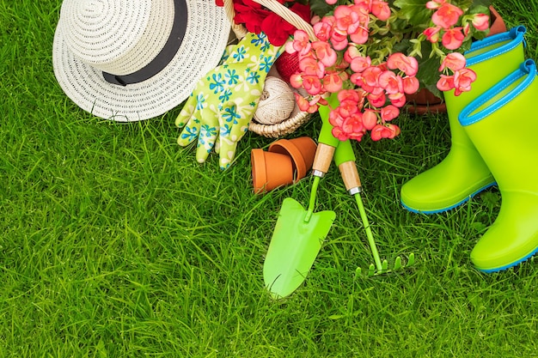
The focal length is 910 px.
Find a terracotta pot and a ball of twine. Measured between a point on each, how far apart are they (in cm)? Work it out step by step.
Terracotta pot: at (431, 100), depth ≈ 140.5 cm
Ball of twine: at (275, 102), depth ≈ 139.8 cm
Difference across the image ≈ 24.2 cm
Depth difference = 140.5 − 139.8 = 0.7 cm
Straight-line distance = √(difference across the image² + depth difference²) = √(24.2² + 0.7²) = 24.2 cm
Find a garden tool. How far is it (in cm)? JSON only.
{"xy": [301, 226], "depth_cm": 139.7}
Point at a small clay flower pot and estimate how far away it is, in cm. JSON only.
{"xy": [296, 154], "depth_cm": 139.6}
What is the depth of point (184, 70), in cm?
143.4
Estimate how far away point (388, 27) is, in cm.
117.3
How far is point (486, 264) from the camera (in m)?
1.330
